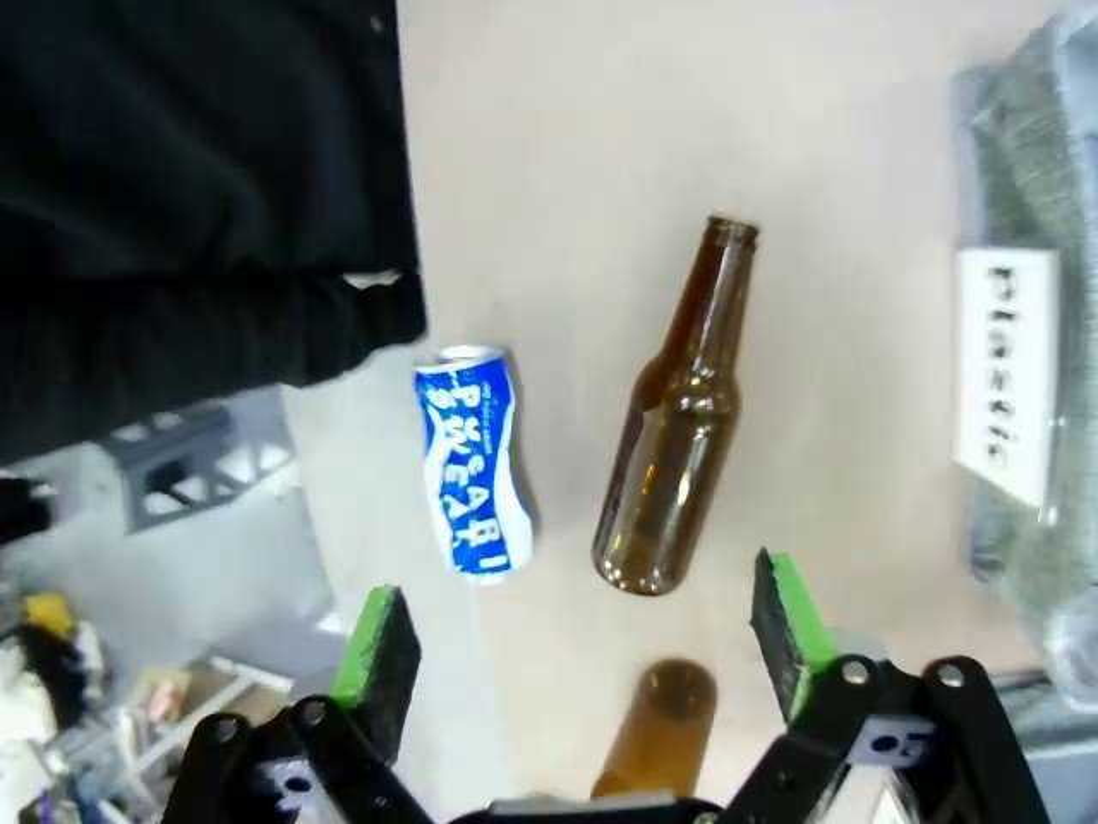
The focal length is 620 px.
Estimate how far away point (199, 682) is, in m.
1.99
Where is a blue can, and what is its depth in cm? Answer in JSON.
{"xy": [467, 460], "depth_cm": 33.7}
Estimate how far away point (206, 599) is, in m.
2.05
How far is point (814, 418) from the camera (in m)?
0.30
